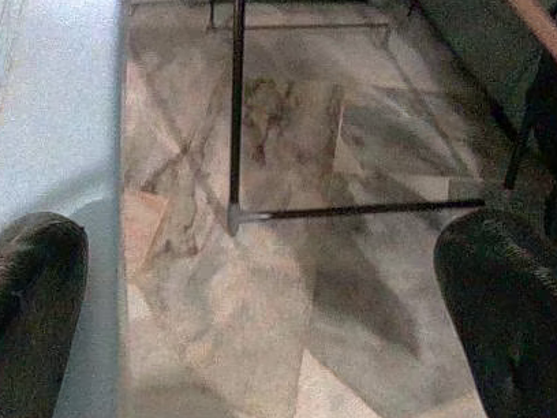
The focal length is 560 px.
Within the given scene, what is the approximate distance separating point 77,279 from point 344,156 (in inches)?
44.68

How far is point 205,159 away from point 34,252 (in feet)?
3.50

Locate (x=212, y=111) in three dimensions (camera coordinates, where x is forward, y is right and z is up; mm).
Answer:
(1231, -147, 217)

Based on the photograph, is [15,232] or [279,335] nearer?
[15,232]

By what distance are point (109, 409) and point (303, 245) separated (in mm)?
948

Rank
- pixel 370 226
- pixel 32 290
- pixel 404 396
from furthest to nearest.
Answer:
pixel 370 226 → pixel 404 396 → pixel 32 290

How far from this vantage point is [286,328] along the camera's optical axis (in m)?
0.92

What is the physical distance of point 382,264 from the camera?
1.04 metres

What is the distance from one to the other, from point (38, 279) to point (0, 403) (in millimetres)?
18

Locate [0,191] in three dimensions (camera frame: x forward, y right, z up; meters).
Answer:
(0.111, -0.058, 0.004)

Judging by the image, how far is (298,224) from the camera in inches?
41.80

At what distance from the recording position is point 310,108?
1288mm

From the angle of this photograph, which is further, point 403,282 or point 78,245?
point 403,282

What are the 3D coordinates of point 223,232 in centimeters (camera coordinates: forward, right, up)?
(101.8, -10.2, -4.3)

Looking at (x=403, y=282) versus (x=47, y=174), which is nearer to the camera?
(x=47, y=174)

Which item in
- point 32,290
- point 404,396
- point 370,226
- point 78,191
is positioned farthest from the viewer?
point 370,226

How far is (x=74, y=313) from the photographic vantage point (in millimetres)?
88

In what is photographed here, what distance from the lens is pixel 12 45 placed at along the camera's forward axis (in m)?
0.15

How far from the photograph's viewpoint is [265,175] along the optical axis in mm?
1129

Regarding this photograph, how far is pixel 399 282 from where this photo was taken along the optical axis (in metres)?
1.01

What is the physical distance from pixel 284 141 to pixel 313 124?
9.0 centimetres

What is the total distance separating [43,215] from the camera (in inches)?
3.52
